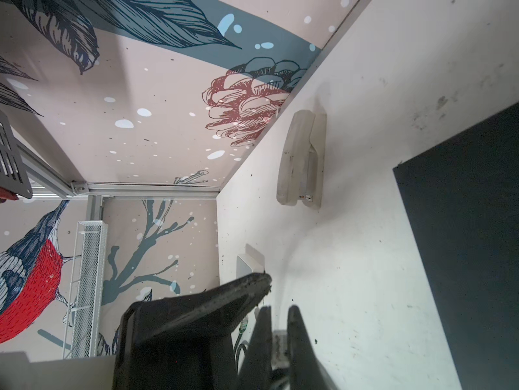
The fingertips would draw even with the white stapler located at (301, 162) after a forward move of 16.4 cm.
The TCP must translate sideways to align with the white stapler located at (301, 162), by 2.6 cm right.
